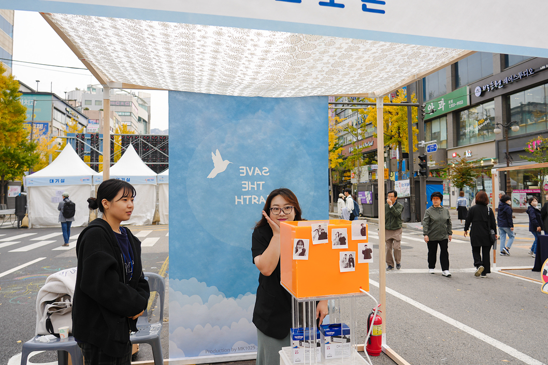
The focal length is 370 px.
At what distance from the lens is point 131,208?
2527 millimetres

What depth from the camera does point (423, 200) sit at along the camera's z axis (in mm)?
17747

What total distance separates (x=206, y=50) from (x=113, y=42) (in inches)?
28.2

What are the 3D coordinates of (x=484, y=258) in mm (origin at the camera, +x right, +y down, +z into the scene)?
(4709, 1704, 8051)

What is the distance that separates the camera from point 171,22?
6.51ft

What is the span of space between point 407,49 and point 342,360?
2.48 m

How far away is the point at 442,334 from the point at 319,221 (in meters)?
3.56

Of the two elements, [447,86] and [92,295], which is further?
[447,86]

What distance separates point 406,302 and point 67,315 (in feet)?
16.6

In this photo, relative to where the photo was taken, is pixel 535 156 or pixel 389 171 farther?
pixel 389 171

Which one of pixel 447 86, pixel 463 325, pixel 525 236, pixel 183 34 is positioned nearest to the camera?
pixel 183 34

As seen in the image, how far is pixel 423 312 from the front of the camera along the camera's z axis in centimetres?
573

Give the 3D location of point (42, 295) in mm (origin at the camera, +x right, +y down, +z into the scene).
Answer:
(-2087, 1024, 3494)

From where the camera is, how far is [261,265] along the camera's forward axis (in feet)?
8.44

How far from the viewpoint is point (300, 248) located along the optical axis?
2080 mm

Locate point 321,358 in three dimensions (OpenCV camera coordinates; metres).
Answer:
(0.30, 1.08, 2.28)

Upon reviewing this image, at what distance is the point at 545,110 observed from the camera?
23083 mm

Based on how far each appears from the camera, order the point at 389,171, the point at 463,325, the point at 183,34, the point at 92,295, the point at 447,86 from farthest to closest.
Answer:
the point at 447,86 → the point at 389,171 → the point at 463,325 → the point at 183,34 → the point at 92,295

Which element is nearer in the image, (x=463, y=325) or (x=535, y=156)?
(x=463, y=325)

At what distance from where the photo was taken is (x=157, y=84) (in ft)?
13.4

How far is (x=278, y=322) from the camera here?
8.54 feet

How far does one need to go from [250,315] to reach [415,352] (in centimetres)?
199

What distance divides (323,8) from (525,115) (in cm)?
2879
